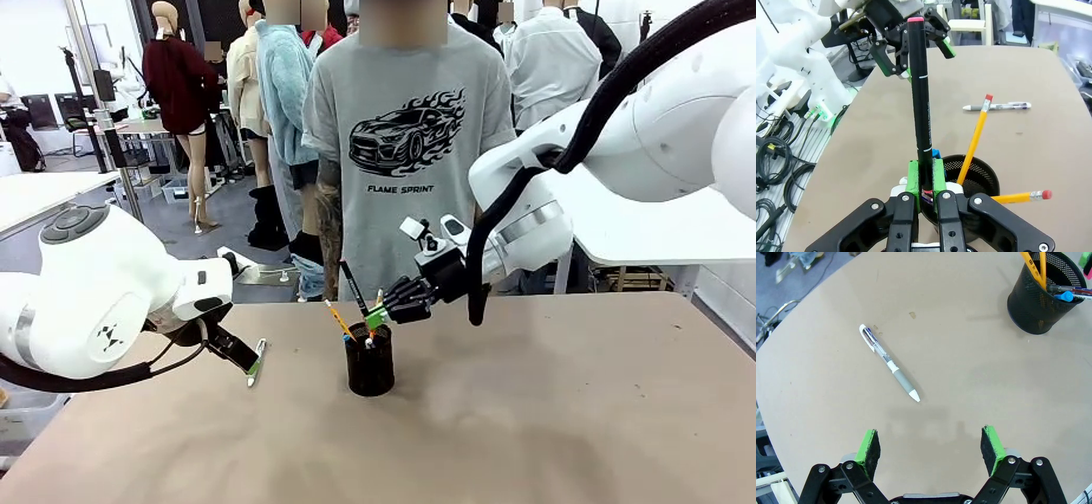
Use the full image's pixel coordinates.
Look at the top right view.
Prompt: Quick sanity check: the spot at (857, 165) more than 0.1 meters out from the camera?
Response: Yes

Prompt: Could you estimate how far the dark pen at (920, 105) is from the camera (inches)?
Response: 4.3

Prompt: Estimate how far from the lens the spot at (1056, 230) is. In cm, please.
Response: 19.4

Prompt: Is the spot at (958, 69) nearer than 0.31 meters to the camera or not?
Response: No

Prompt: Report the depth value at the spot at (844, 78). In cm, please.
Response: 227.4

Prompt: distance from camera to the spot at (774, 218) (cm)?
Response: 40.6

